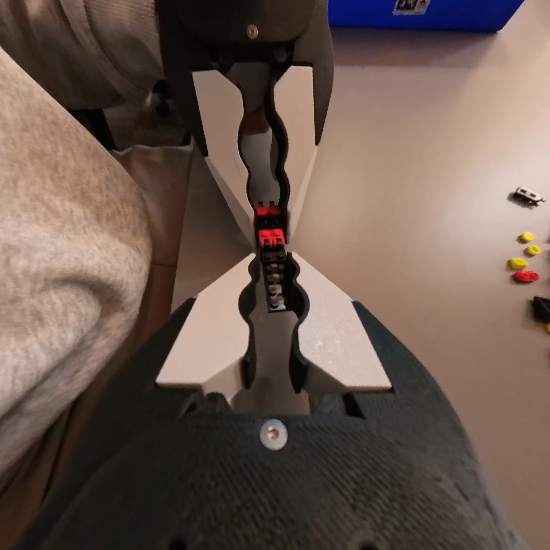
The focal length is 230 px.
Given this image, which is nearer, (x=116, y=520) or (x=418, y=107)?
(x=116, y=520)

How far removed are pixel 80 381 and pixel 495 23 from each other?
572 mm

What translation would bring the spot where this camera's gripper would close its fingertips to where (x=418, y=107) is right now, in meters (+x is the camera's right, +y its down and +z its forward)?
(0.155, -0.166, 0.097)

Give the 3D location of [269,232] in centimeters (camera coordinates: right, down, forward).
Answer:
(-0.3, -2.8, 15.4)

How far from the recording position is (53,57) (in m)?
0.206

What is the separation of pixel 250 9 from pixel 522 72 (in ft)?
1.190

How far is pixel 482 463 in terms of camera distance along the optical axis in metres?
0.133

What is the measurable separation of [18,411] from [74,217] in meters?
0.109

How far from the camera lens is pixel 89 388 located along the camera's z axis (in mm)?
159

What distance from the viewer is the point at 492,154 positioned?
22.5cm

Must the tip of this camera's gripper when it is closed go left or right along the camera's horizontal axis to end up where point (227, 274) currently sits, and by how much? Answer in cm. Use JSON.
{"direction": "left", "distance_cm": 2.2}

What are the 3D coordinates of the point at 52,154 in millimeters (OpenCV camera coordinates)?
(-148, -80, 154)

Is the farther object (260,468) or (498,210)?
(498,210)

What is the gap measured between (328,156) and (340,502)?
0.240 m

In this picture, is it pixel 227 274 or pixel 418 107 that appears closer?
pixel 227 274

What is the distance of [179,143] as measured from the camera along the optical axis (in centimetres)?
113.0

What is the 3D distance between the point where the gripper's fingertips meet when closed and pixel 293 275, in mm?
35

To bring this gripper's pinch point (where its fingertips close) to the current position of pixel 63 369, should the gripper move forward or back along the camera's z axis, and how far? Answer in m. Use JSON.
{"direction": "back", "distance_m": 0.026}

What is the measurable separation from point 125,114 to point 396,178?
151.3 cm

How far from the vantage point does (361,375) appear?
2.61 inches

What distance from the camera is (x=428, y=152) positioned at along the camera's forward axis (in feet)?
0.738

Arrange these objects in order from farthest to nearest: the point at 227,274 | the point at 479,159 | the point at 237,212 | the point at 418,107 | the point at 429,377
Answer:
the point at 418,107 → the point at 479,159 → the point at 237,212 → the point at 227,274 → the point at 429,377

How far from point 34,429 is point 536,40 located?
0.630 m

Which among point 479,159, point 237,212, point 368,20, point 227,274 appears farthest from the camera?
point 368,20

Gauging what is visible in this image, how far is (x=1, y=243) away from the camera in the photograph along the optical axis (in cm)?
10.7

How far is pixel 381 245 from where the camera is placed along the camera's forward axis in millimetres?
186

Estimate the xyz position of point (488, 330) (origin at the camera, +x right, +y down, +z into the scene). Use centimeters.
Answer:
(14.9, 3.9, 16.2)
